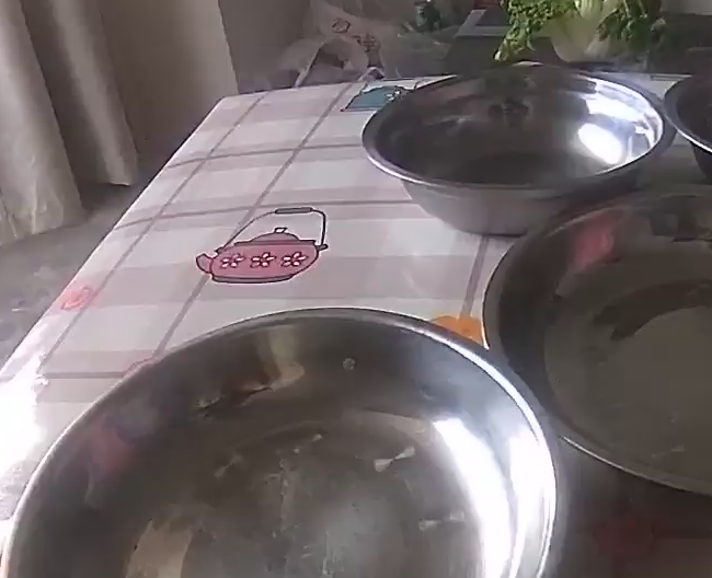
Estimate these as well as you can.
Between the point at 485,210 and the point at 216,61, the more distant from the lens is the point at 216,61.
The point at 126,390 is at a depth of 0.32 meters.
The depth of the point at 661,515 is 0.26 meters.
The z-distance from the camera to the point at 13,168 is 1.60 meters.
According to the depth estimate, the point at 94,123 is 1.67 meters from the camera.
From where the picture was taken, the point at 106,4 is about 1.76 meters away.
